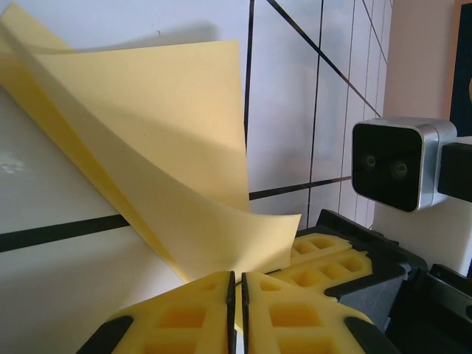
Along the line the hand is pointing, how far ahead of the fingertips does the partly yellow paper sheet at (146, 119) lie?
1.9 cm
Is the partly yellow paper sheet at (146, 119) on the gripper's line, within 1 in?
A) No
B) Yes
A) No
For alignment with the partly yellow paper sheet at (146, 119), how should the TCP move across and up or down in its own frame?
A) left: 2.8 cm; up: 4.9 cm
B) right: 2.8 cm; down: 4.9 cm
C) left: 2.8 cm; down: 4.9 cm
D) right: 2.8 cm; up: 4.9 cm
A) left: 2.8 cm; up: 4.9 cm
